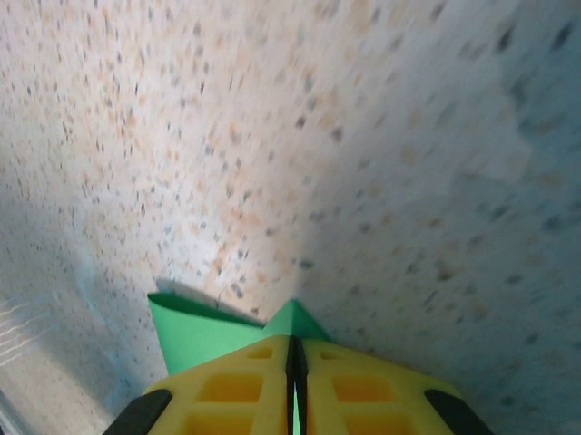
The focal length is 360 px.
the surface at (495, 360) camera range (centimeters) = 6
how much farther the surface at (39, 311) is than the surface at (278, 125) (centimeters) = 17
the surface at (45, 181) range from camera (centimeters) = 16
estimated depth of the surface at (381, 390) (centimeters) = 7
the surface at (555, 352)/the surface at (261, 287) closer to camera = surface at (555, 352)
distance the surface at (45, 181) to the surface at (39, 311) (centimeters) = 13
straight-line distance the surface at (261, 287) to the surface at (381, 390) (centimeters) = 4
